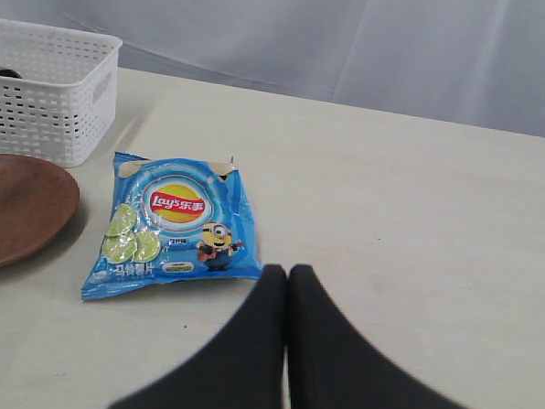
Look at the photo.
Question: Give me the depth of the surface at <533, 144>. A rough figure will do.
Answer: roughly 0.67m

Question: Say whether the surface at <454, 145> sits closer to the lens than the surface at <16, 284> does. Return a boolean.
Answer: false

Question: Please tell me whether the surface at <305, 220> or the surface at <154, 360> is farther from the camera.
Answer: the surface at <305, 220>

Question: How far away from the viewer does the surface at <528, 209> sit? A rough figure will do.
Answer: roughly 0.52m

